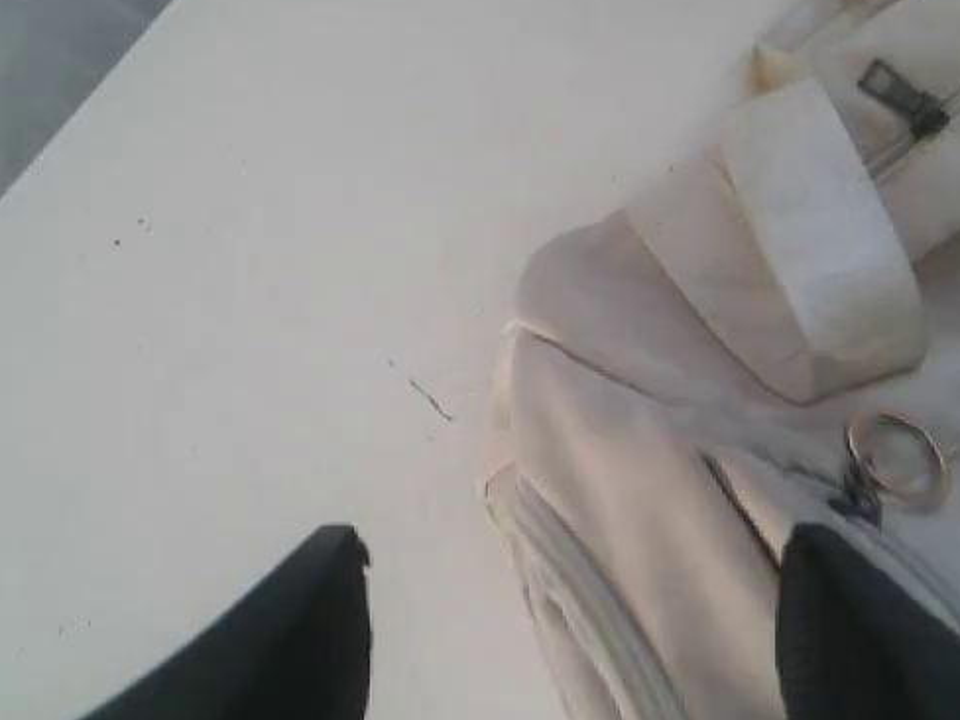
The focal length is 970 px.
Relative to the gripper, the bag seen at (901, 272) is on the right.
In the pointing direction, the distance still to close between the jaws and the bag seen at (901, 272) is 16 cm.
